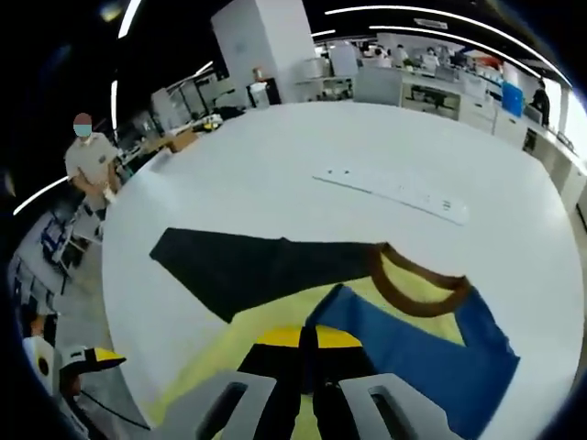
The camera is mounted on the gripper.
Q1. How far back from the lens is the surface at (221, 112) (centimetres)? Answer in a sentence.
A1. The z-distance from the camera to the surface at (221, 112) is 98.9 cm.

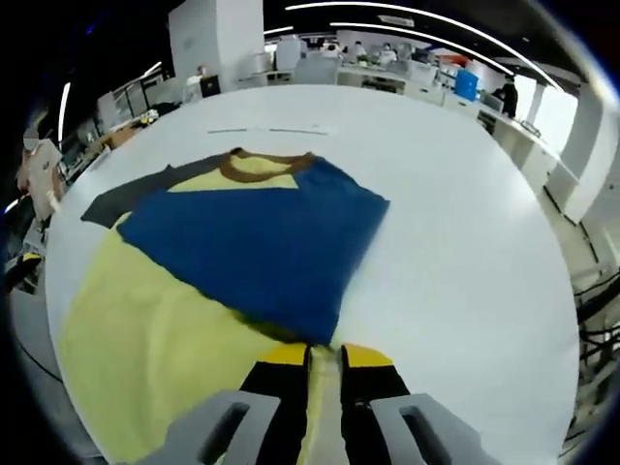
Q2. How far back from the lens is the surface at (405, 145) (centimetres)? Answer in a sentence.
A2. The z-distance from the camera to the surface at (405, 145) is 28.8 cm.

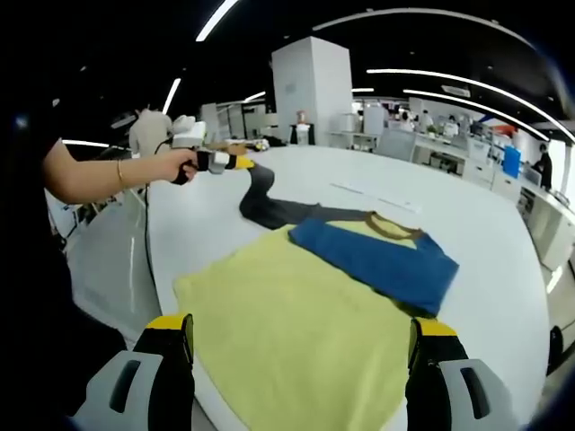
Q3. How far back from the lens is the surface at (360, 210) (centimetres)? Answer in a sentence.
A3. The z-distance from the camera to the surface at (360, 210) is 45.3 cm.

